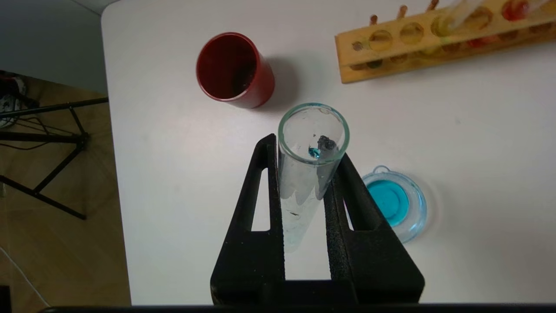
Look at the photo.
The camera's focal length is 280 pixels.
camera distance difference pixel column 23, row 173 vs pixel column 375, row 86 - 50.2 inches
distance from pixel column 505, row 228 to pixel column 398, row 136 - 6.4 inches
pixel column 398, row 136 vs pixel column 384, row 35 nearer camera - Pixel column 384, row 35
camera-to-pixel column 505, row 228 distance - 13.0 inches
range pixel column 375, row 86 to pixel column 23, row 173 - 81.9 inches
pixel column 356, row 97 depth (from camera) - 14.9 inches
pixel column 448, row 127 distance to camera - 13.8 inches
